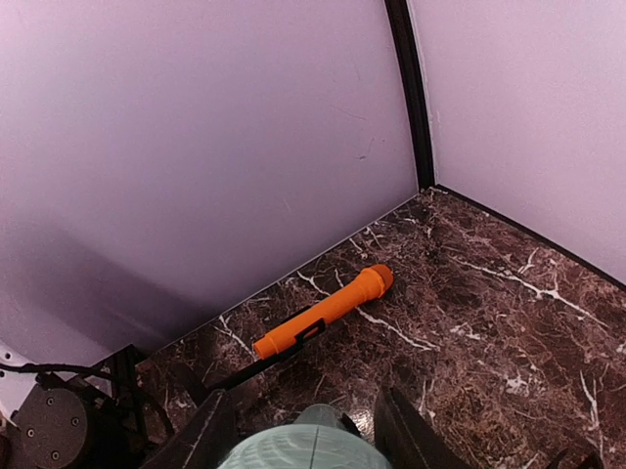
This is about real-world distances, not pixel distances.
The segment joining the point at column 512, row 108 and the point at column 113, row 304 has a length of 75.2 centimeters.
Of the point at column 113, row 304 and the point at column 41, row 41, the one farther from the camera is the point at column 113, row 304.
Of the point at column 166, row 144 and the point at column 178, row 261, the more distant from the viewpoint is the point at column 178, row 261.
Measured from the camera, the point at column 534, row 80 is 37.7 centimeters away.
The point at column 512, row 108 is at a depth of 44.3 centimeters.
From where the picture was taken, the point at column 91, row 59 is about 34.9 centimeters away.
Measured point to point, the point at column 534, row 80 and the point at column 41, row 41 are 69.7 centimeters apart.
